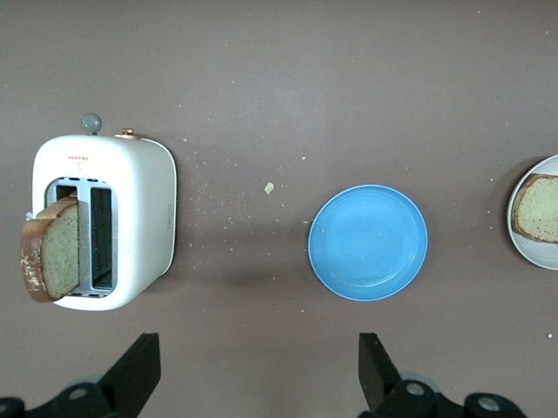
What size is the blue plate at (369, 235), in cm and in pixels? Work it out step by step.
Real span ≈ 19.8 cm
Edges: (317, 276), (417, 209)
Span in the image = √((417 − 317)² + (276 − 209)²) = 120 px
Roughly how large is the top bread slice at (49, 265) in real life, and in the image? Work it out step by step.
Real span ≈ 10.4 cm
Edges: (48, 206), (51, 300)
Span in the image = √((51 − 48)² + (300 − 206)²) = 94 px
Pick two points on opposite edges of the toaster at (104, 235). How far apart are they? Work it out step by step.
Real span ≈ 21.6 cm
Edges: (104, 136), (104, 309)
Span in the image = 309 − 136 = 173 px
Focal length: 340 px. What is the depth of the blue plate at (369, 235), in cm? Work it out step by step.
Depth = focal length × real span ÷ span in the image = 340 × 19.8 ÷ 120 = 56.1 cm
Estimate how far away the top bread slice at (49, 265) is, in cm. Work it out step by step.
Depth = focal length × real span ÷ span in the image = 340 × 10.4 ÷ 94 = 37.6 cm
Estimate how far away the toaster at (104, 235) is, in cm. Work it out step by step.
Depth = focal length × real span ÷ span in the image = 340 × 21.6 ÷ 173 = 42.5 cm
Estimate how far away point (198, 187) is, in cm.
56.3
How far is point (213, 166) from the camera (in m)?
0.558
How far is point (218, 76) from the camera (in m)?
0.535
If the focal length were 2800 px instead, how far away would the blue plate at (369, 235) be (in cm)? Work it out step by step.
Depth = focal length × real span ÷ span in the image = 2800 × 19.8 ÷ 120 = 462.0 cm
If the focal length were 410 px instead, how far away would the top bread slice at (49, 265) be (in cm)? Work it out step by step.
Depth = focal length × real span ÷ span in the image = 410 × 10.4 ÷ 94 = 45.4 cm
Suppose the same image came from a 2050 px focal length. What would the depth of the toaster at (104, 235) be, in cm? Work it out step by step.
Depth = focal length × real span ÷ span in the image = 2050 × 21.6 ÷ 173 = 256.0 cm
